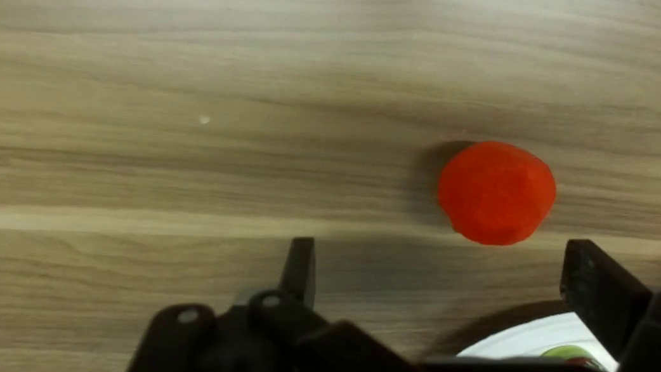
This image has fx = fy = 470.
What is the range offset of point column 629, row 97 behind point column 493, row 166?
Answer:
by 32 mm
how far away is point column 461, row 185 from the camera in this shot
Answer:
It's roughly 180 mm from the lens.
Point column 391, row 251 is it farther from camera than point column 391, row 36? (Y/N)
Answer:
Y
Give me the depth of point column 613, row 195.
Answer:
It's roughly 218 mm from the lens.
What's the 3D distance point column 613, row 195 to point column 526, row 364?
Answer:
approx 159 mm
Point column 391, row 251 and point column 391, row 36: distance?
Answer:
They're about 99 mm apart.
